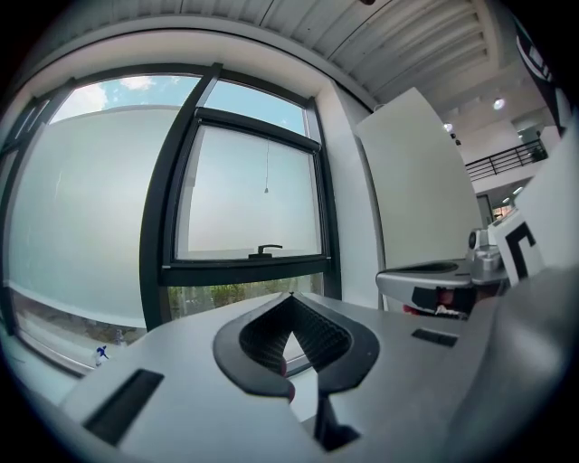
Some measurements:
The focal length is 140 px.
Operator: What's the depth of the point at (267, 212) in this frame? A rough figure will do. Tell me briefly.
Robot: The camera sees the point at (267, 212) at a depth of 72 cm.
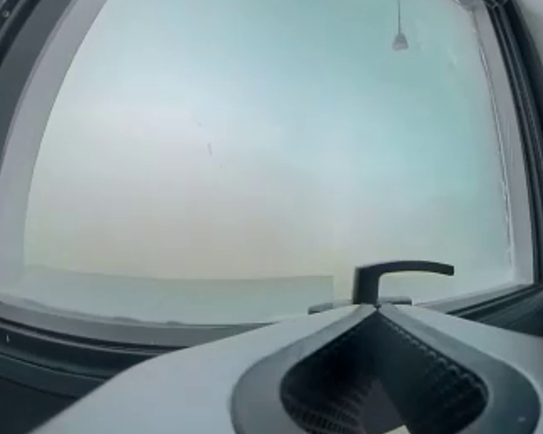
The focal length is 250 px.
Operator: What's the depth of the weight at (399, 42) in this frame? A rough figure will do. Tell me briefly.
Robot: The camera sees the weight at (399, 42) at a depth of 33 cm.
